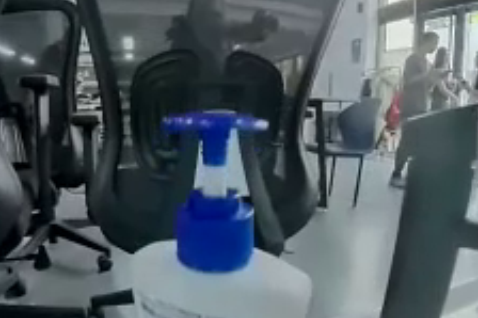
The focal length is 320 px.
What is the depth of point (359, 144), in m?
2.215
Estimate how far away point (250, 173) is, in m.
0.582
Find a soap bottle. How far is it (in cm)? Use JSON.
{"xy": [220, 306], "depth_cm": 10.6}
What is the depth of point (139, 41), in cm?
52.2
